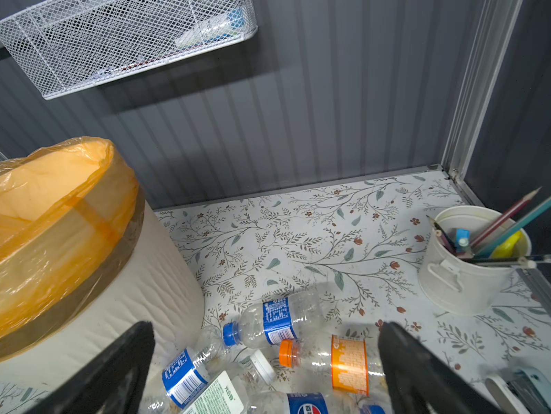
Input: 2 centimetres of clearance, enough for the orange label at (349, 350)?
Output: No
Input: What's the length of the vector from the orange label at (349, 350) to the blue-capped bottle at (174, 388)? Tell me briefly.
Output: The distance from the orange label at (349, 350) to the blue-capped bottle at (174, 388) is 23.3 centimetres.
